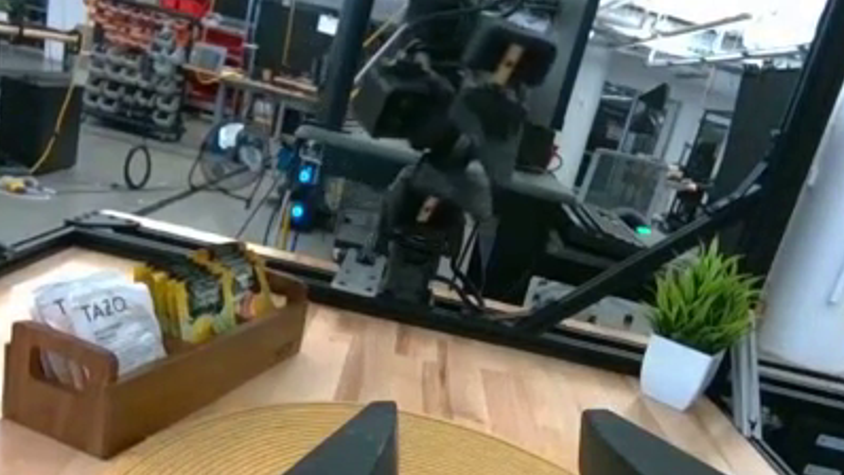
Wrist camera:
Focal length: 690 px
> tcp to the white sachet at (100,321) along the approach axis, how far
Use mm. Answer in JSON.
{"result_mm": 244}
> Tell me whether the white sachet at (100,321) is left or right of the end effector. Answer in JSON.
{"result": "left"}
